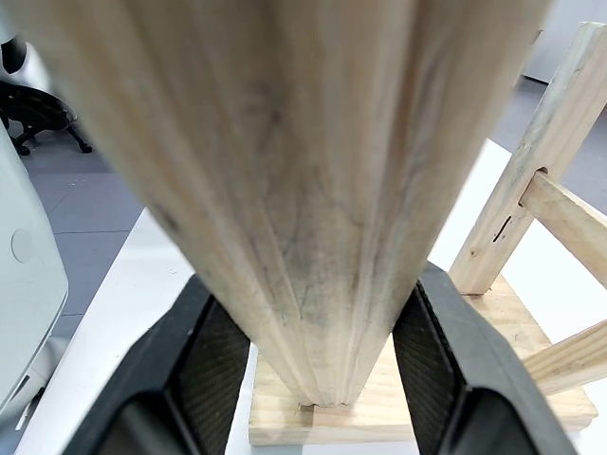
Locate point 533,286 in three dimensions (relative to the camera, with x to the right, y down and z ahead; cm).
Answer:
(23.7, 5.0, 31.5)

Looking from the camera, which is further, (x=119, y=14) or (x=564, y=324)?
(x=564, y=324)

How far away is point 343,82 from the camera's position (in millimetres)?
36

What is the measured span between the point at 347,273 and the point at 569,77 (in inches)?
7.79

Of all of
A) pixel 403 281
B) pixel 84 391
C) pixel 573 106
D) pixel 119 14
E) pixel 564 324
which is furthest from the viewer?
pixel 564 324

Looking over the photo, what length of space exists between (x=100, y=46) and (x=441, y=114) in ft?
0.140

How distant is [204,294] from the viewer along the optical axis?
6.6 cm

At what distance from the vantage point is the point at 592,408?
0.652ft

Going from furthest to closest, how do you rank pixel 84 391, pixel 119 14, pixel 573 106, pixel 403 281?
pixel 84 391 → pixel 573 106 → pixel 403 281 → pixel 119 14

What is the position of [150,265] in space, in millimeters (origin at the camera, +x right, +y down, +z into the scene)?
(-175, 26, 305)

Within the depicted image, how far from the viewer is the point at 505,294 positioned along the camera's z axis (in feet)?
0.894

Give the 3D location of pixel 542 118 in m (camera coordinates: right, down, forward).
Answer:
(0.142, -0.076, 0.179)

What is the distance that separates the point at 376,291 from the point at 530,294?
33.0 centimetres

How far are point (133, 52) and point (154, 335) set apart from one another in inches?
2.01

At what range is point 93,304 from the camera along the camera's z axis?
26.5cm

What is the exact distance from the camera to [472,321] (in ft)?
0.197

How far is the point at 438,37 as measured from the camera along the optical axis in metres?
0.034

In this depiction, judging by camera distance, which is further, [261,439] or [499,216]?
[499,216]

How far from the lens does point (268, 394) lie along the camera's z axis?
0.569 feet

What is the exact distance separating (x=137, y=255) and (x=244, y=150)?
332mm

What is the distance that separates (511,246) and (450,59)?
0.251m

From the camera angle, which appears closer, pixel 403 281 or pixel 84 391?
pixel 403 281

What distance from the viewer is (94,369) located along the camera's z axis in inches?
8.68
